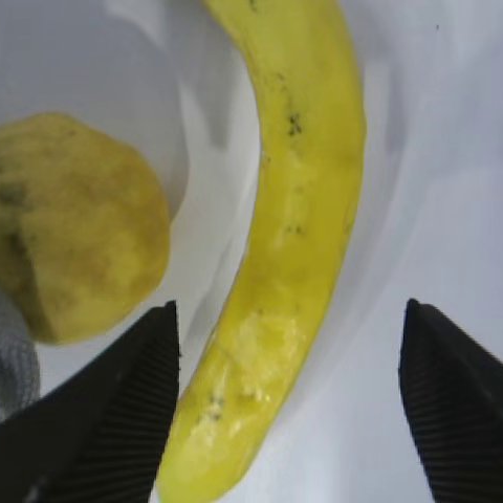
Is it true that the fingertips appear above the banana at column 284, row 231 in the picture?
no

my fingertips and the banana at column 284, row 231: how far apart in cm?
5.1 cm

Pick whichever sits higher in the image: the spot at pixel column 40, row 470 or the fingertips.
the fingertips

